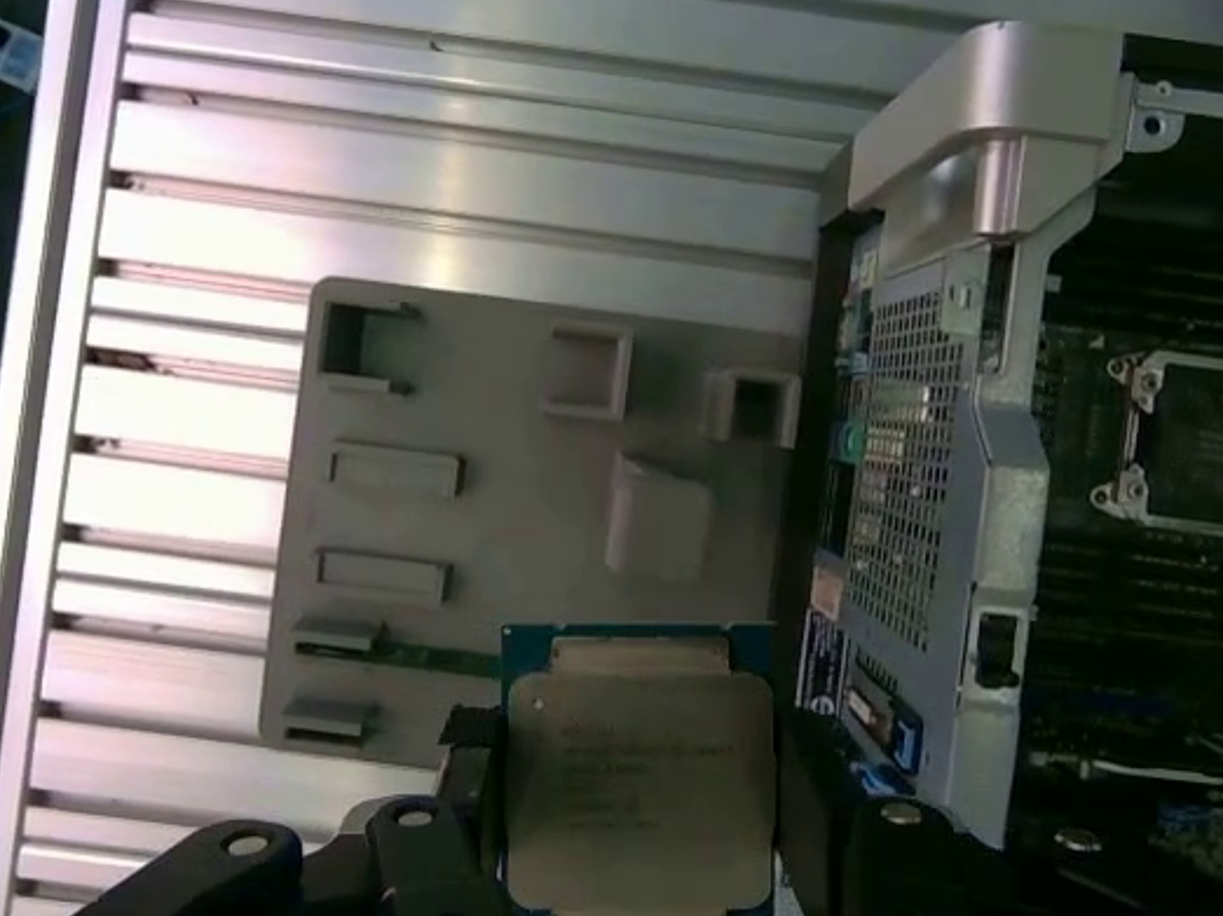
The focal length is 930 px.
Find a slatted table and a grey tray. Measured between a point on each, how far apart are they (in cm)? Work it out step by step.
Slatted table: at (472, 76), depth ≈ 41.2 cm
Grey tray: at (518, 521), depth ≈ 40.2 cm
Gap across the image ≈ 19.8 cm
Depth gap = 41.2 − 40.2 = 1.0 cm
Straight-line distance = √(gap across the image² + depth gap²) = √(19.8² + 1.0²) = 19.8 cm
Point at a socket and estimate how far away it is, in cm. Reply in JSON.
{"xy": [1219, 429], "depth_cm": 39.4}
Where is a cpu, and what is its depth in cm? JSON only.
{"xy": [638, 811], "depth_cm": 14.2}
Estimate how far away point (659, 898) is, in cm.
14.3
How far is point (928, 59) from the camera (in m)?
0.41
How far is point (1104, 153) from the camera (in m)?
0.25
